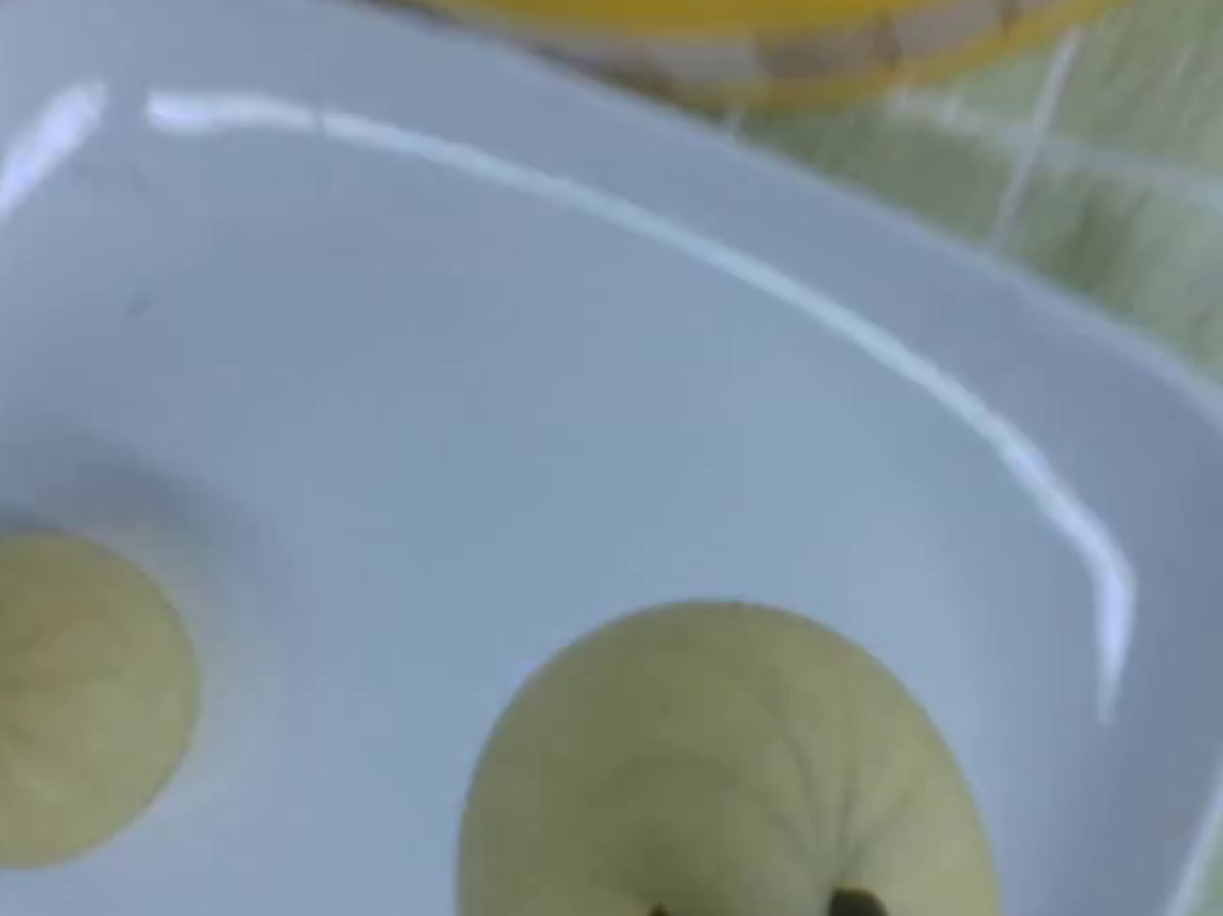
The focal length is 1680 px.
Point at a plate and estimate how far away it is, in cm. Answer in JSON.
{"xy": [348, 318], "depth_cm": 29.0}
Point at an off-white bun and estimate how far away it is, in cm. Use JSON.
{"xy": [26, 690], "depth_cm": 26.8}
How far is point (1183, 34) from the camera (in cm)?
26.7
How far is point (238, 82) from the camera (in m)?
0.288
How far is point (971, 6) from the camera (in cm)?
23.2
